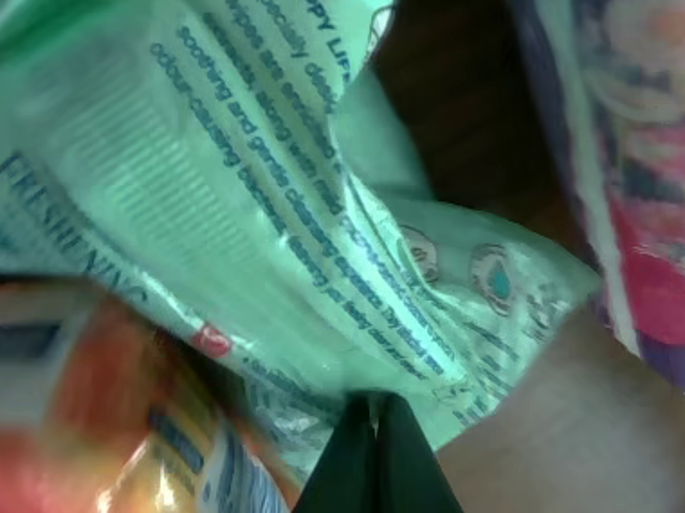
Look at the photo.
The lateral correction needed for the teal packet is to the left.
